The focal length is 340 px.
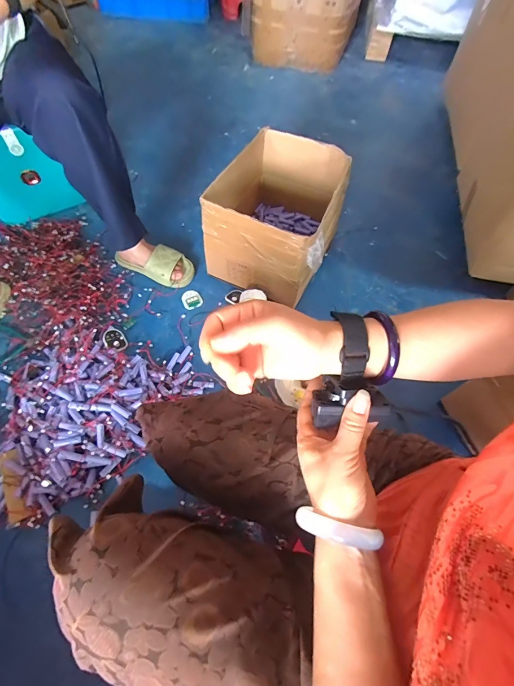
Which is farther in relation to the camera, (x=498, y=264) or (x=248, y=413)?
(x=498, y=264)

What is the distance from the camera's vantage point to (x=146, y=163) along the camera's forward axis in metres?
1.20

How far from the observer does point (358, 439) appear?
28.9cm

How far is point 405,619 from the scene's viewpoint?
0.879 ft

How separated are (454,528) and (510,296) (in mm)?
1043

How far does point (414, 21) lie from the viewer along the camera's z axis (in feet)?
5.07

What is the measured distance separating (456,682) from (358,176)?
133.8 cm

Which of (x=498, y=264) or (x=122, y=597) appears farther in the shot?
(x=498, y=264)

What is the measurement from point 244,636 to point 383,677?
109mm

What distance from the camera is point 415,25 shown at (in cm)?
156.1

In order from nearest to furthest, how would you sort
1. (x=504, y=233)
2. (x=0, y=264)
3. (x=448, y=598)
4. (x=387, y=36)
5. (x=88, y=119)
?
(x=448, y=598), (x=88, y=119), (x=504, y=233), (x=0, y=264), (x=387, y=36)

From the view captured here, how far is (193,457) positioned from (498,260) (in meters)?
0.89

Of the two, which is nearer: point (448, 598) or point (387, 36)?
point (448, 598)

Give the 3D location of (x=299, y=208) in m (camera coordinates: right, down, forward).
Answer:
(0.135, -0.431, 1.083)

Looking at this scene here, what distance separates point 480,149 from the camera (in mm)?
1024

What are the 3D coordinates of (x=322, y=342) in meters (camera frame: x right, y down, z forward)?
(0.055, 0.000, 0.286)

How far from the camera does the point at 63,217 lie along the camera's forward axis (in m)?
1.08

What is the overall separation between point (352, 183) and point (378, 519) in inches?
46.54

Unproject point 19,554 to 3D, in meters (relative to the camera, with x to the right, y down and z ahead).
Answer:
(-0.505, 0.450, 0.720)

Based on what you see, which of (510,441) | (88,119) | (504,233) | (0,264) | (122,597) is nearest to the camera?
(510,441)

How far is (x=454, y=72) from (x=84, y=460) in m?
1.61

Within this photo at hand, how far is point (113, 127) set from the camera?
4.017ft

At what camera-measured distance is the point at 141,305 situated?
92.1cm
